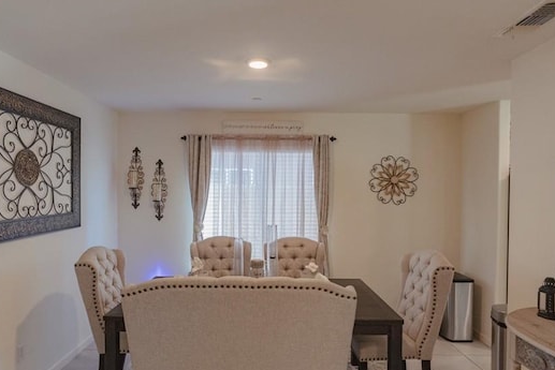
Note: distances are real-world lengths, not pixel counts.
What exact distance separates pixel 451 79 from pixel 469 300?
232 centimetres

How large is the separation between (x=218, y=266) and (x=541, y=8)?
2.97 meters

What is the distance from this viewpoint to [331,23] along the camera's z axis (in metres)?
2.04

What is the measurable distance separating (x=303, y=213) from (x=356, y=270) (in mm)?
956

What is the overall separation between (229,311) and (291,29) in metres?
1.58

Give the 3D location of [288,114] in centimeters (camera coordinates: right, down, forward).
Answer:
(12, -84, 441)

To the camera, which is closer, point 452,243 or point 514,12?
point 514,12

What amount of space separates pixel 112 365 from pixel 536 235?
268 centimetres

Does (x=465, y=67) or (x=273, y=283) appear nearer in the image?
(x=273, y=283)

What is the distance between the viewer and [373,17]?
1.99 metres

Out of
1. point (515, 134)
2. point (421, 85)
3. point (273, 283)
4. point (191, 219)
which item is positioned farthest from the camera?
point (191, 219)

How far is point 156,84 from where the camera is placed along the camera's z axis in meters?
3.13

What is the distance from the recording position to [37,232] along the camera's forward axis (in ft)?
8.82

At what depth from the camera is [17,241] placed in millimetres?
2509

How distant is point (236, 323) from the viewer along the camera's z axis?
184cm

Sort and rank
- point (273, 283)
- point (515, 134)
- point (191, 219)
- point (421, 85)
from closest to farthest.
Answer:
point (273, 283), point (515, 134), point (421, 85), point (191, 219)

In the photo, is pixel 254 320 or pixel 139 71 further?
pixel 139 71

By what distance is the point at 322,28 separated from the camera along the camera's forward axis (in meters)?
2.10

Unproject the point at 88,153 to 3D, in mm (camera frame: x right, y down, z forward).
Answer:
(-1901, -312, 3600)

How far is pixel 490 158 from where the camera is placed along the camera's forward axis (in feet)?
12.8

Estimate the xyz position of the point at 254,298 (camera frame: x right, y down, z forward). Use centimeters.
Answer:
(-11, 57, 182)

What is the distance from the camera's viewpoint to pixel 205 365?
1.89 metres

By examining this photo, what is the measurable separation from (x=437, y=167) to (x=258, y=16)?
3.32m
